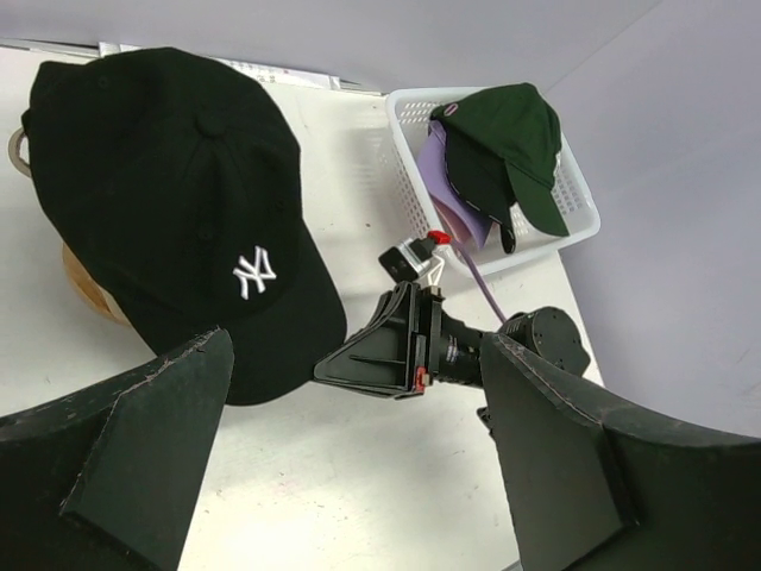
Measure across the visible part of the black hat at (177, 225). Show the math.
Actual size ~ 15.6 cm
Opposite edges: (75, 253), (300, 192)
Apparent size = sqrt((300 - 75)**2 + (253 - 192)**2) = 233 px
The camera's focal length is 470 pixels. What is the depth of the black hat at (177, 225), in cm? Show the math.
Distance = focal length * actual size / apparent size = 470 * 15.6 / 233 = 31.5 cm
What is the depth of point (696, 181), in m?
0.699
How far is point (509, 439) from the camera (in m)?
0.120
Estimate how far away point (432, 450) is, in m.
0.599
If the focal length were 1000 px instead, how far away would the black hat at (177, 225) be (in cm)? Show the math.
Distance = focal length * actual size / apparent size = 1000 * 15.6 / 233 = 67.0 cm
